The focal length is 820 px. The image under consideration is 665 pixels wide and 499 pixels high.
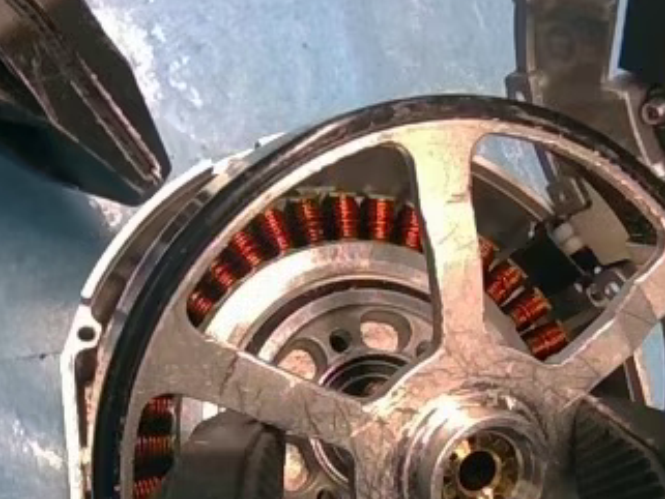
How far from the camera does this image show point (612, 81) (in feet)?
0.412

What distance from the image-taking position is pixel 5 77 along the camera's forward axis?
0.384 ft

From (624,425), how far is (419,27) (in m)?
0.132

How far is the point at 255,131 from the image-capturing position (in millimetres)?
173

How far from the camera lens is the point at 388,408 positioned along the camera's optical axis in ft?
0.287

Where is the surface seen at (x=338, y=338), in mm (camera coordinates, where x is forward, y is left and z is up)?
(114, -1, -13)

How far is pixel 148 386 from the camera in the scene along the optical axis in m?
0.086

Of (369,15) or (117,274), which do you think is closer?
(117,274)

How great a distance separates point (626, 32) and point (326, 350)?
2.51 inches

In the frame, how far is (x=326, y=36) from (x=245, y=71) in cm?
2.2

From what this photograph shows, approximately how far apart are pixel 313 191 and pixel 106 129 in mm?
38

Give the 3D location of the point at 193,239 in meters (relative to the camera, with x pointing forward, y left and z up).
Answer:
(0.088, 0.015, 0.001)

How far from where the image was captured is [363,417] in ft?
0.286

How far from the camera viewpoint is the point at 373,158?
92mm

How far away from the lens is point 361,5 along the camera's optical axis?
19.3 centimetres

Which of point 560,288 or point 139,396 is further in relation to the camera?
point 560,288

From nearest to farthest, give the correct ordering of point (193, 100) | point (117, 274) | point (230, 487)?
point (230, 487) → point (117, 274) → point (193, 100)

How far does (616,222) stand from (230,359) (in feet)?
0.200

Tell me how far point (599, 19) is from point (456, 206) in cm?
5.0

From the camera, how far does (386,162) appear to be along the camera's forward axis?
0.094 metres

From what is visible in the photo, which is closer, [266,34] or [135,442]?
[135,442]

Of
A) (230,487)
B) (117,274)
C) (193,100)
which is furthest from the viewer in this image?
(193,100)

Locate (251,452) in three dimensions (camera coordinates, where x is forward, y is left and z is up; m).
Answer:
(0.080, 0.008, -0.020)
